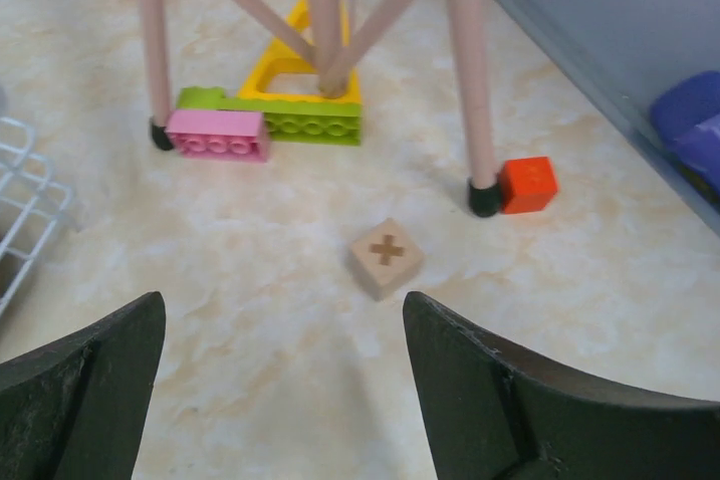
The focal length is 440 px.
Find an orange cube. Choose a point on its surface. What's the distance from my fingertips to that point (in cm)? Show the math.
Where the fingertips would meet: pixel (285, 302), depth ≈ 14.9 cm
Orange cube: pixel (528, 178), depth ≈ 24.9 cm
Forward = object depth - fingertip depth = 24.9 - 14.9 = 10.0 cm
Right of the fingertips ≈ 13.8 cm
Down from the fingertips ≈ -5.7 cm
Distance = sqrt(forward^2 + right^2 + down^2) = sqrt(10.0^2 + 13.8^2 + (-5.7)^2) = 18.0 cm
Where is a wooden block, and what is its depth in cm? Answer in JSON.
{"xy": [386, 256], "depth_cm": 23.6}
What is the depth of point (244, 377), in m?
0.250
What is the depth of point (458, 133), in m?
0.297
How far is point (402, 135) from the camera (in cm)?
30.2
